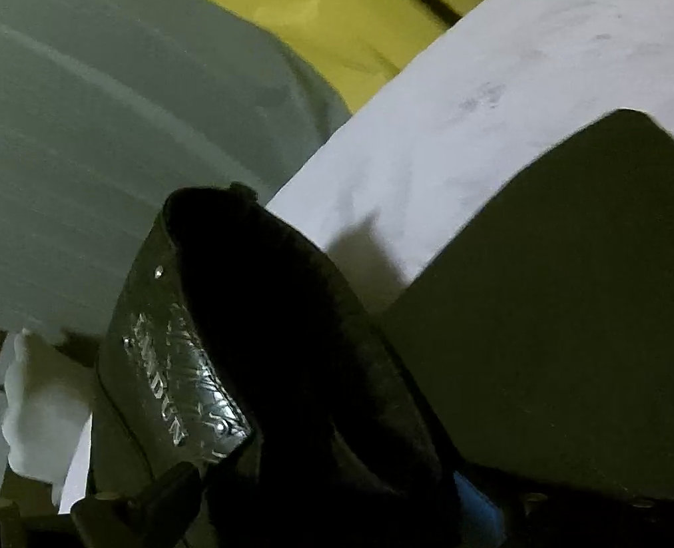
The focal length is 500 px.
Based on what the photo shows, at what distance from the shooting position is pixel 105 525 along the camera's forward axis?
7.3 cm

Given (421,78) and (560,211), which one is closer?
(560,211)

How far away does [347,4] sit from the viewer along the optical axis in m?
0.767

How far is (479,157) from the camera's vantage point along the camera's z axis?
0.224m

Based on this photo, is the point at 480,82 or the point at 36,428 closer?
the point at 480,82

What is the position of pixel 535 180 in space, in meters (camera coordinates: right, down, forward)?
(0.060, -0.030, 0.140)

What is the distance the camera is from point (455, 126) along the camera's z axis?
0.252 meters

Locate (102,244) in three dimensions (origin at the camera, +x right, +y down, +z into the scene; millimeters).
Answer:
(-647, -100, 1261)

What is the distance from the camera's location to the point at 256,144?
1.028 metres

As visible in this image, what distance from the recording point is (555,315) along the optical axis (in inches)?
4.76

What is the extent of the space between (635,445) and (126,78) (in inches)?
41.57

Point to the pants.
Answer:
(614,317)

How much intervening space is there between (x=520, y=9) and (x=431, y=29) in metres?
0.615

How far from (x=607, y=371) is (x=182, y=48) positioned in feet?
3.122

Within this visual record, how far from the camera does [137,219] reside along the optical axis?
1.200 meters

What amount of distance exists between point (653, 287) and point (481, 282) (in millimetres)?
53

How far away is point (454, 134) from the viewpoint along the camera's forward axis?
0.822ft

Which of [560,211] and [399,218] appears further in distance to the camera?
[399,218]

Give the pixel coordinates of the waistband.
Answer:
[288, 370]
